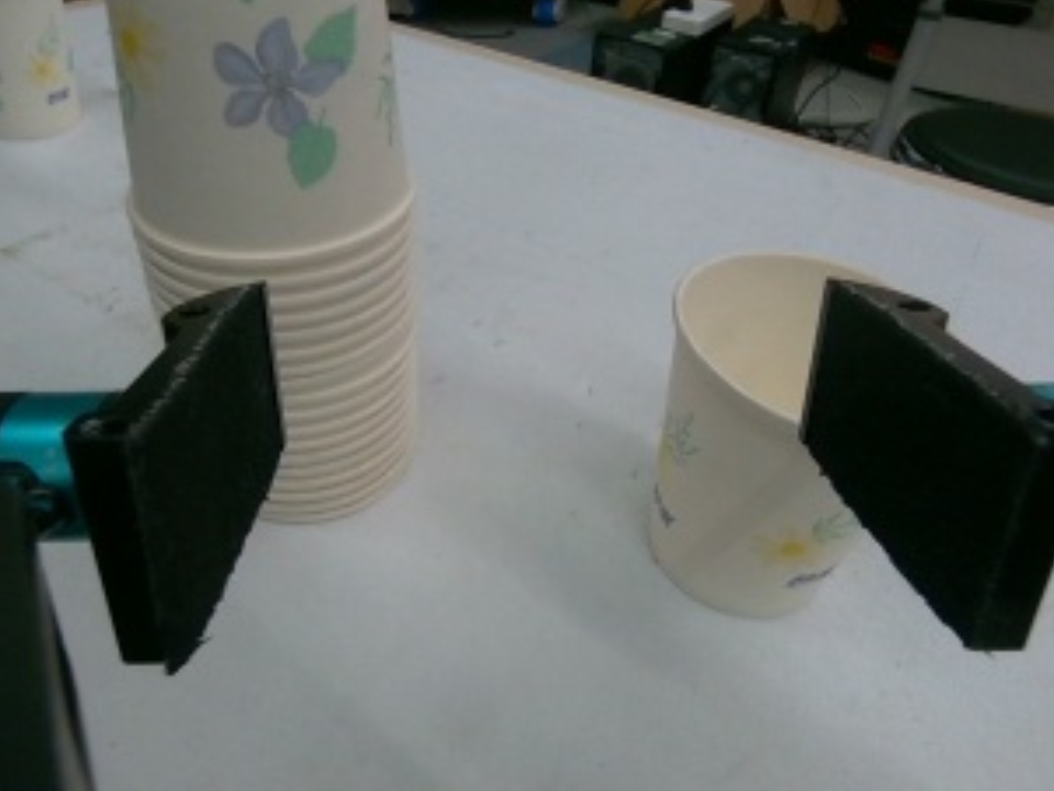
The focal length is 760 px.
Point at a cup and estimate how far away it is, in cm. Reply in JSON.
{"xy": [754, 530], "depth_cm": 18.4}
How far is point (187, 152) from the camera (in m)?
0.156
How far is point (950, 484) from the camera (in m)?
0.075
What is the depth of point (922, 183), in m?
0.436
